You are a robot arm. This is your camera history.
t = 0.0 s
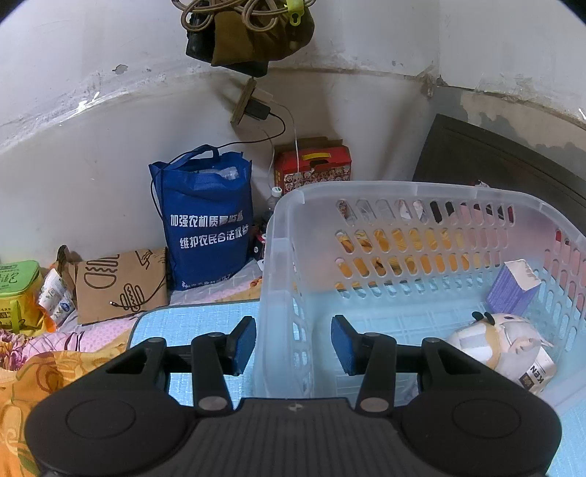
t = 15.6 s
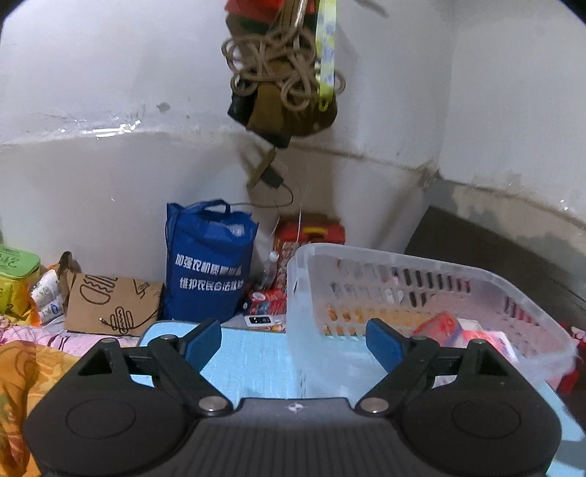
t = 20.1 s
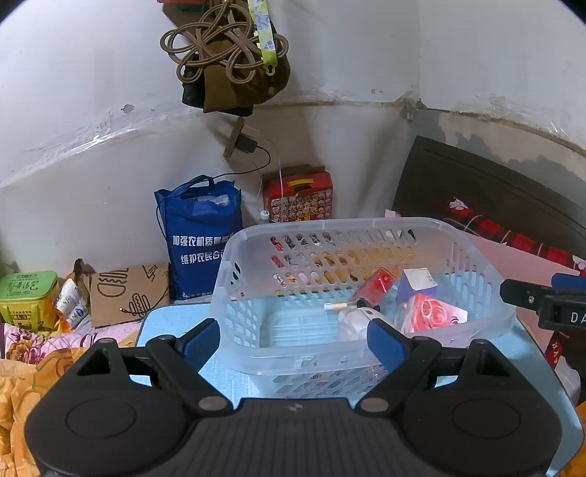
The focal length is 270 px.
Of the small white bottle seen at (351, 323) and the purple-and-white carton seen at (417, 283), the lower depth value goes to the small white bottle.
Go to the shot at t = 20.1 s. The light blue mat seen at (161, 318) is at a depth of 14.4 inches.
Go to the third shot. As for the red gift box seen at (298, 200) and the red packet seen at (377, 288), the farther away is the red gift box.
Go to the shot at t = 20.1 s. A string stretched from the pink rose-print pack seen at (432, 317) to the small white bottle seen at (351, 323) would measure 3.3 inches.
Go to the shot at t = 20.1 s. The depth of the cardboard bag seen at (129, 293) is 30.6 inches.
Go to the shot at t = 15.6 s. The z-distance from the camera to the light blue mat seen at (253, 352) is 11.5 inches.
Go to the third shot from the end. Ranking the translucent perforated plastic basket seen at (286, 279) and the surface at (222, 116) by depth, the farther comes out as the surface at (222, 116).
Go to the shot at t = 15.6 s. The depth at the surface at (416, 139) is 39.6 inches.
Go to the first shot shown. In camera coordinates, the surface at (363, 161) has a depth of 37.1 inches.
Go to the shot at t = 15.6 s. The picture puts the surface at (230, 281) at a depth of 29.1 inches.
